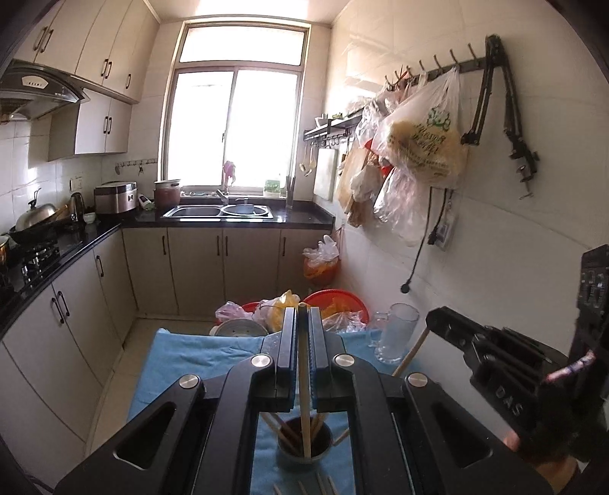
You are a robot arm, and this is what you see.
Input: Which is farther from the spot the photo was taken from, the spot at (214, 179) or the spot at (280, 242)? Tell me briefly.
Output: Probably the spot at (214, 179).
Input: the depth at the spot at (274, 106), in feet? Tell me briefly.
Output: 5.6 ft or so.
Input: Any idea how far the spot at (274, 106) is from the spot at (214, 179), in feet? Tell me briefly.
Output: Approximately 2.7 ft.
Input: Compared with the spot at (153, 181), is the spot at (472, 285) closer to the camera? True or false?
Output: true
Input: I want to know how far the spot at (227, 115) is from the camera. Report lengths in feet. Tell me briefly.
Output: That's 5.4 ft.
